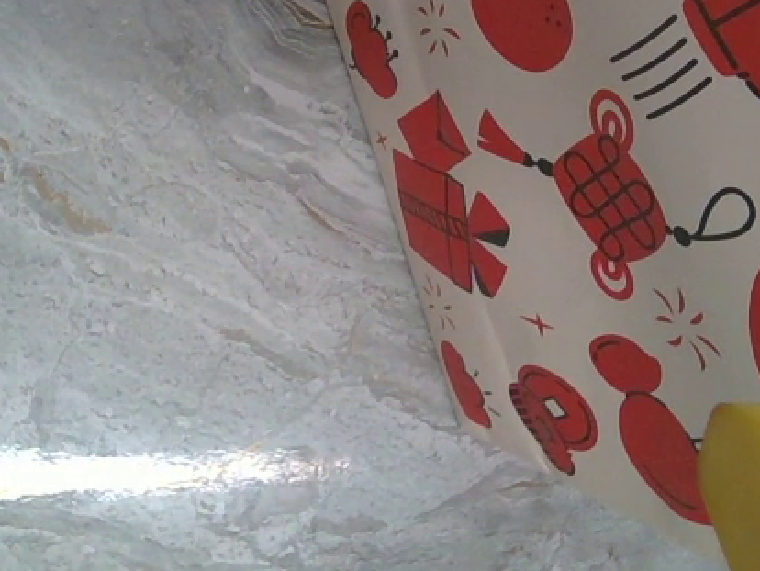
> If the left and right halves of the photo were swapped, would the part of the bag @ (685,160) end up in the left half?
yes
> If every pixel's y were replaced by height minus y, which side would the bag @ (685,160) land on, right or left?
right
